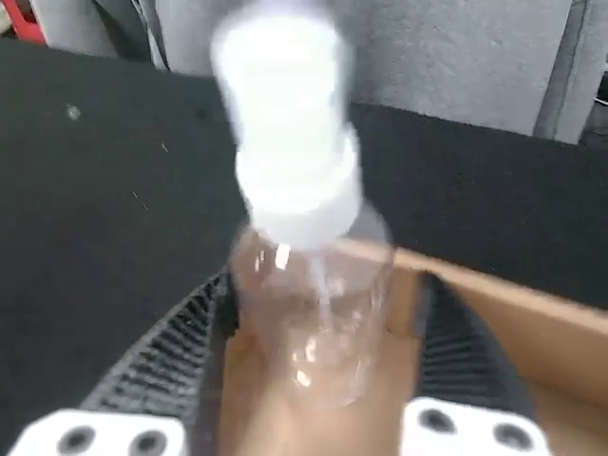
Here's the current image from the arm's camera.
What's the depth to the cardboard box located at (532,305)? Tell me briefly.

That's 13.9 cm.

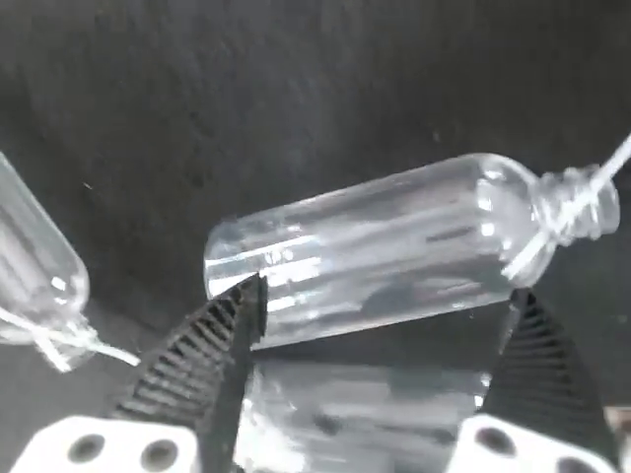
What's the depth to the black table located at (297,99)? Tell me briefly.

That's 14.1 cm.

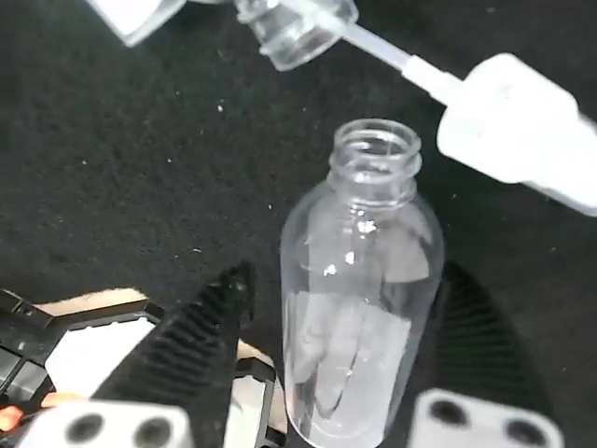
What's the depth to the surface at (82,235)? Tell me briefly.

That's 15.4 cm.

